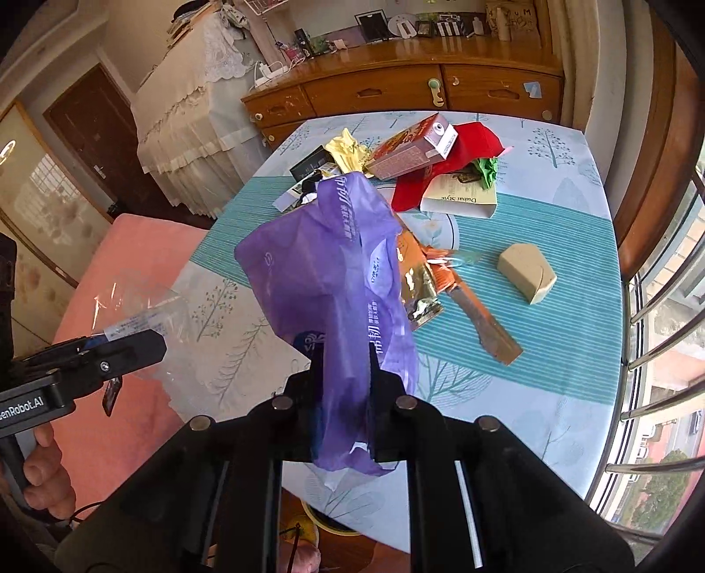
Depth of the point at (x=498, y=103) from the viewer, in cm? 55.3
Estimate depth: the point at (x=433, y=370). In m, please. 0.231
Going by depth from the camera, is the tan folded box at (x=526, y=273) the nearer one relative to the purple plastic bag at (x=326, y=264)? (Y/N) N
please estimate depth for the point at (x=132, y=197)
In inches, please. 99.9
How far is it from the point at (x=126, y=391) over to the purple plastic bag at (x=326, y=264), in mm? 828
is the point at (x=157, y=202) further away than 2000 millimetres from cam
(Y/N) Y
